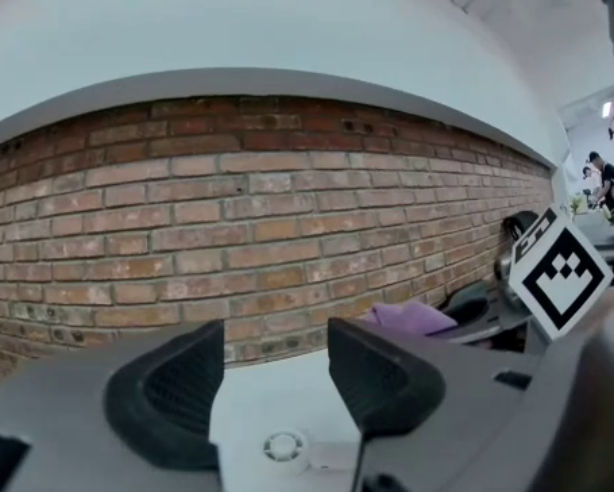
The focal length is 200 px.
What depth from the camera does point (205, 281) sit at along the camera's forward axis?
1.406 feet

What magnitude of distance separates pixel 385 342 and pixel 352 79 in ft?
1.831

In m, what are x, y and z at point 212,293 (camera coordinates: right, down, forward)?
(-0.215, 0.116, 0.434)

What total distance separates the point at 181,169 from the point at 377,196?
0.544m

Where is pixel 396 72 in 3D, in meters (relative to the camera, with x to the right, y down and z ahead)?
(0.281, -0.492, 0.454)

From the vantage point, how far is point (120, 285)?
357 mm

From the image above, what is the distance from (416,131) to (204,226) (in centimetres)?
79.6

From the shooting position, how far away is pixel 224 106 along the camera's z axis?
0.428 m

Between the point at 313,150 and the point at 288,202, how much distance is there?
167 mm

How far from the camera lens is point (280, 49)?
1.096 ft

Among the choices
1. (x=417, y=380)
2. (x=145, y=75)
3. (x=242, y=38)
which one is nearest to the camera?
(x=417, y=380)

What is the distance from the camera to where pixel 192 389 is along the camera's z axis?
0.065 m

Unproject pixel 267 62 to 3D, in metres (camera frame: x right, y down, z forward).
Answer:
(-0.072, -0.392, 0.327)

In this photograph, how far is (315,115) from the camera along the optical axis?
20.39 inches

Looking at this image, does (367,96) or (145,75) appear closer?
(145,75)

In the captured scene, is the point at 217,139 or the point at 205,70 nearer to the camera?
the point at 205,70

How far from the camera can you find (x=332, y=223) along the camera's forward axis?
53.7cm

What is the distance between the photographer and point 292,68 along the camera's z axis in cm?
34.6

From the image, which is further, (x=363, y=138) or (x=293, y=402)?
(x=363, y=138)

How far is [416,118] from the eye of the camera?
666mm

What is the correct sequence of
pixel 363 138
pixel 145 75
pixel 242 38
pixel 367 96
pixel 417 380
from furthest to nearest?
pixel 363 138
pixel 367 96
pixel 242 38
pixel 145 75
pixel 417 380

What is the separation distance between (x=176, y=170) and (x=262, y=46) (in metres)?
0.360

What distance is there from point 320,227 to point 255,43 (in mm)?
476
